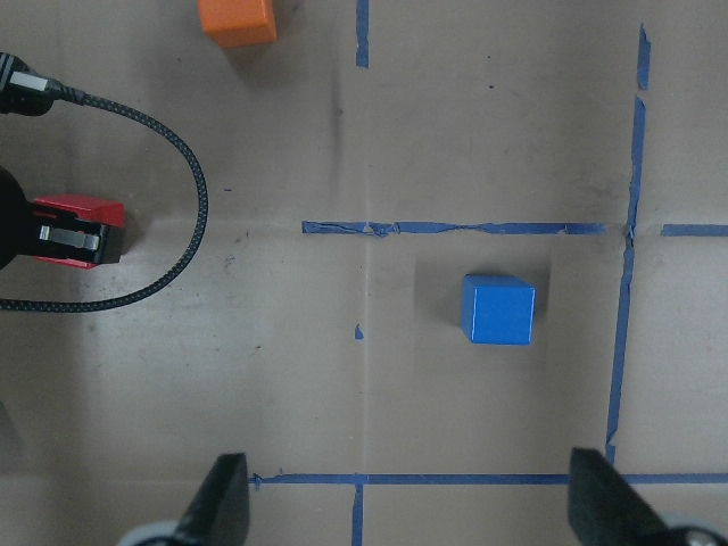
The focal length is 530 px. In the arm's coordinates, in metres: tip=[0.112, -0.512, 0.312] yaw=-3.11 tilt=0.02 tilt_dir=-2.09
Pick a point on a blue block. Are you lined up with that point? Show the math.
Blue block: at (496, 302)
Going straight down, the gripper lands at: (377, 303)
Offset right in the image ≈ 0.092 m
Offset up in the image ≈ 0.007 m
Image right, in the arm's axes = (cos(yaw), sin(yaw)) = (cos(-3.11), sin(-3.11)) = (-1.000, -0.032)
Image up, in the arm's axes = (-sin(yaw), cos(yaw)) = (0.032, -1.000)
Move = offset right * image right + offset up * image up = 0.092 * (-1.000, -0.032) + 0.007 * (0.032, -1.000) = (-0.092, -0.010) m
Target = tip + move = (0.112, -0.512) + (-0.092, -0.010) = (0.020, -0.522) m
Distance to move = sqrt((-0.092)^2 + (-0.010)^2) = 0.093 m
Lined up (within 0.02 m)? 0.093 >= 0.02, so no
